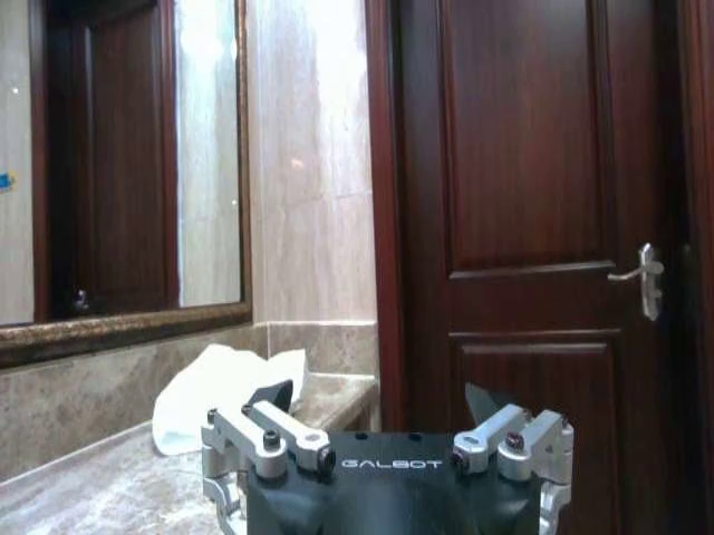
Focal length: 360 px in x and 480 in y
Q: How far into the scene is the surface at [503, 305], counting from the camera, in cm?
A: 105.2
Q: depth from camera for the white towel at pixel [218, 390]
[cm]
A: 70.2
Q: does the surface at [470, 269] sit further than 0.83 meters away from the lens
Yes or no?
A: yes
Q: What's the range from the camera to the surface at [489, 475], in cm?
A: 12.2
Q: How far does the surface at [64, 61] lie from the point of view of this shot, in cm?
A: 166.6
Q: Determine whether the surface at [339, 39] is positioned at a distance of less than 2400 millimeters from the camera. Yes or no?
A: yes
